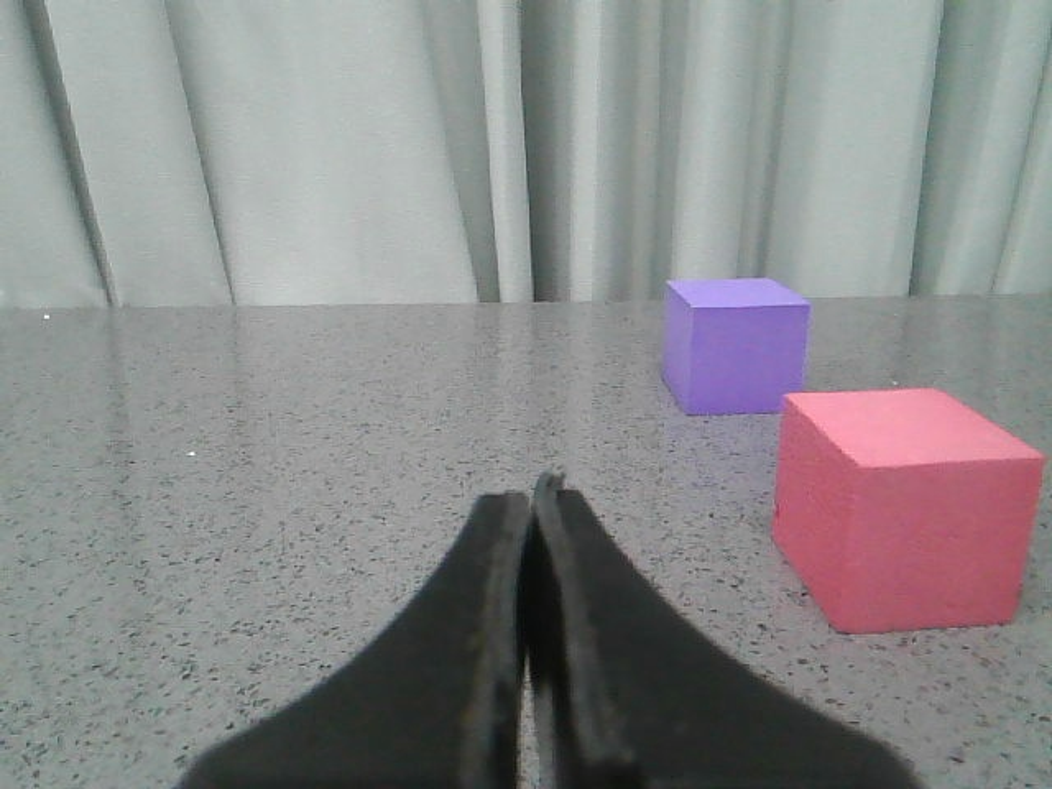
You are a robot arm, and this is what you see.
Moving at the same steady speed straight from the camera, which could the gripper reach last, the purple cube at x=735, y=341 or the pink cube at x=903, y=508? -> the purple cube
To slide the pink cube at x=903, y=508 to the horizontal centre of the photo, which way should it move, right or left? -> left
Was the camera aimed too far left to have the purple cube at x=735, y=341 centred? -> yes
